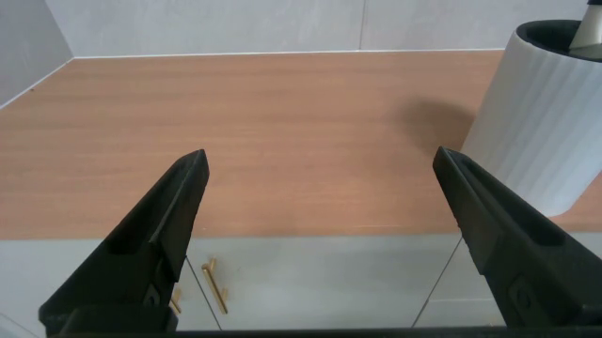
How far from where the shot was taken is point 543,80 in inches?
11.77

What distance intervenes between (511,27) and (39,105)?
3.583 feet

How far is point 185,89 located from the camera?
63.1 cm

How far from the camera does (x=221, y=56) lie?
2.534ft

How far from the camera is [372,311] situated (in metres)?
0.563

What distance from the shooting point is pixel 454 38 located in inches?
30.97

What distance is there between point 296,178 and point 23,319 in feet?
1.732

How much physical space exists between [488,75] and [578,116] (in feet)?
1.508

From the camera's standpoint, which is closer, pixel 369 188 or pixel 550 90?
pixel 550 90

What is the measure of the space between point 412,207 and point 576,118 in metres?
0.183

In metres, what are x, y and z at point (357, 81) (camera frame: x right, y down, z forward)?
(0.123, -0.194, 0.664)

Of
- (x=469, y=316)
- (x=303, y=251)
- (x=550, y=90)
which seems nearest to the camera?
(x=550, y=90)

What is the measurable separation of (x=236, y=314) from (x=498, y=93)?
524mm

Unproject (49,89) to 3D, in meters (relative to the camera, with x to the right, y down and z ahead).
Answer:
(-0.537, -0.171, 0.641)

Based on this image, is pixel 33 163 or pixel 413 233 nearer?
pixel 413 233

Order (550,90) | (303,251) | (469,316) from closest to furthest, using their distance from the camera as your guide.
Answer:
(550,90), (303,251), (469,316)

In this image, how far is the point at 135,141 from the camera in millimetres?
491

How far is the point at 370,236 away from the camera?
359 millimetres

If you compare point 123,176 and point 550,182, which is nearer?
point 550,182

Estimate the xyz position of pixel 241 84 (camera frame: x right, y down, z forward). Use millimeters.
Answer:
(-128, -182, 650)

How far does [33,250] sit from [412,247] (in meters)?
0.471

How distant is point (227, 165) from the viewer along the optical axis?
44.4 centimetres

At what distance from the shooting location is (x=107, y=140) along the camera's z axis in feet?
1.623
